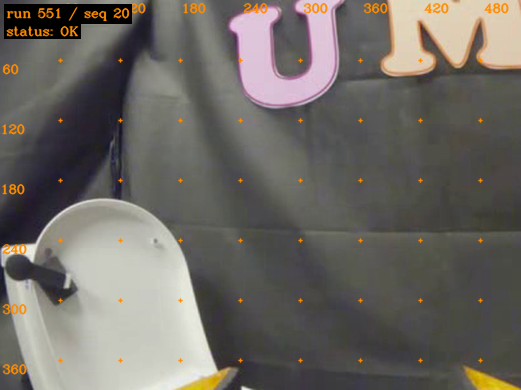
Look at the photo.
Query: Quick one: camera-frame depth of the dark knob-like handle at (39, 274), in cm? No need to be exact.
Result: 55
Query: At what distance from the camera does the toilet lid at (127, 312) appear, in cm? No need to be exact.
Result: 72
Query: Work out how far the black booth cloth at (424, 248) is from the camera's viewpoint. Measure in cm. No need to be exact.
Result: 77
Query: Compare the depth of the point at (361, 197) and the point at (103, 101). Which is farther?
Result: point at (103, 101)
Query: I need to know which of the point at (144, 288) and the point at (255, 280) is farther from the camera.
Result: point at (255, 280)
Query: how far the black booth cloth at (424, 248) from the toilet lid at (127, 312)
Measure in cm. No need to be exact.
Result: 58
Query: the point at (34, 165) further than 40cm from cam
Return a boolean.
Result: True
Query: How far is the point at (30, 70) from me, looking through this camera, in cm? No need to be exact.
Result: 89
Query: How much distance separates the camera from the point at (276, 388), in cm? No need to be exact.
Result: 91
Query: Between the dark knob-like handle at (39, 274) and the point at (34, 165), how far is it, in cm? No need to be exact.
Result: 48
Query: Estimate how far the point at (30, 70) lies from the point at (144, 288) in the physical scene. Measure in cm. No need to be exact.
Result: 66
